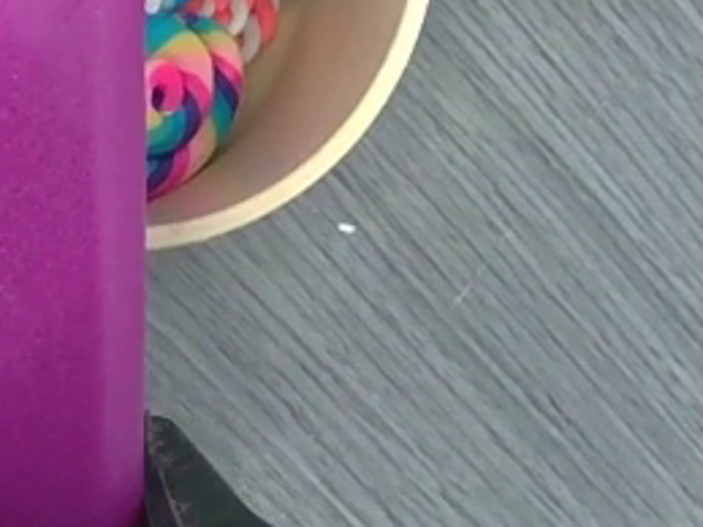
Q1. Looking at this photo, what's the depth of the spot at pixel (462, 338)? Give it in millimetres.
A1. 199 millimetres

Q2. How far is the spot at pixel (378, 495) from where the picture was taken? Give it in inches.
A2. 7.7 inches

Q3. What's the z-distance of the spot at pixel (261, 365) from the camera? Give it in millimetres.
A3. 185 millimetres

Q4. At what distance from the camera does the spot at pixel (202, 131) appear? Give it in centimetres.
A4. 16.0 centimetres

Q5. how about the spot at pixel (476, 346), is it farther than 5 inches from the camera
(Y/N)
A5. Y

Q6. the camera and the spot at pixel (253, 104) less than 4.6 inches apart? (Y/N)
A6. N

